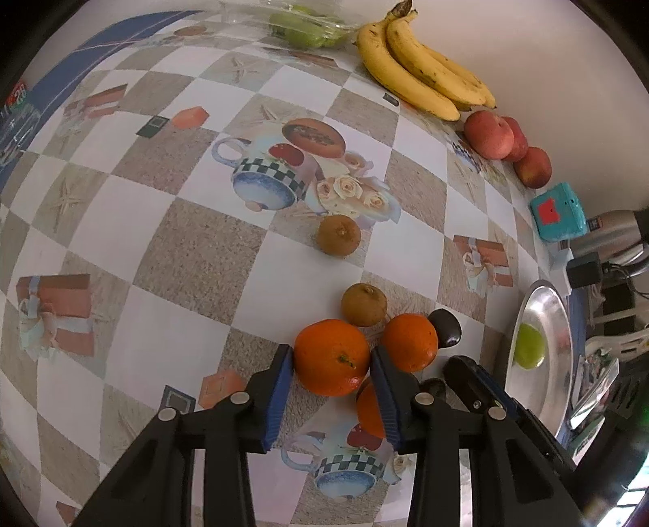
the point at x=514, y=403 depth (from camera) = 12 centimeters
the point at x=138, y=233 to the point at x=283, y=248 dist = 9 centimeters
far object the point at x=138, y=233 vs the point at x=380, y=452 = the point at x=380, y=452
